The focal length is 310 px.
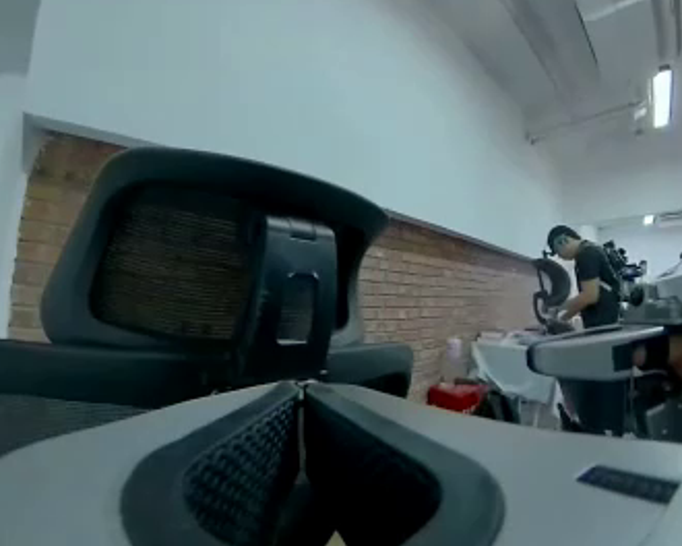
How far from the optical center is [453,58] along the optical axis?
6.561 ft

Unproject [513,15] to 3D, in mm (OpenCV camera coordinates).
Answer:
(1464, -1984, 1867)

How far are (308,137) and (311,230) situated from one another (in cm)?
99.5

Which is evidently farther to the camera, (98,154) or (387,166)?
(387,166)

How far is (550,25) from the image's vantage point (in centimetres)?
201.6

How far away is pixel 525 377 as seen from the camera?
186.1 centimetres

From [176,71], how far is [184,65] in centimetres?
3.9

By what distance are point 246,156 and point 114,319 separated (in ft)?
2.697

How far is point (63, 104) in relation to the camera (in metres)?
0.539

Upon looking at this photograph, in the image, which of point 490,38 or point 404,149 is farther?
point 490,38

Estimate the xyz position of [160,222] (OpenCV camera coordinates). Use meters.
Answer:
(-0.145, -0.038, 0.222)

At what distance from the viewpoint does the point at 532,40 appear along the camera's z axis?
214.7 cm

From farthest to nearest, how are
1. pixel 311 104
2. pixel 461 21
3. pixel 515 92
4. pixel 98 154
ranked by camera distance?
1. pixel 515 92
2. pixel 461 21
3. pixel 311 104
4. pixel 98 154

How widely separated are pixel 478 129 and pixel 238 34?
193.8 cm

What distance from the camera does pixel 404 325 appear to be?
64.61 inches

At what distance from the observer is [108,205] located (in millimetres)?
201

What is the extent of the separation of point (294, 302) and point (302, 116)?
105.3 centimetres

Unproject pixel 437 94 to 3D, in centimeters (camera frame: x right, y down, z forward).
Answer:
(64.2, -111.9, 177.2)

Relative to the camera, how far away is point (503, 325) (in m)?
2.611

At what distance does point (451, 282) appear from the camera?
1.987m

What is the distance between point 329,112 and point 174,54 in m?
0.636

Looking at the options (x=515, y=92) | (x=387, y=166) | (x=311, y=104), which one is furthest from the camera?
(x=515, y=92)

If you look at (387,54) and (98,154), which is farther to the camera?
(387,54)
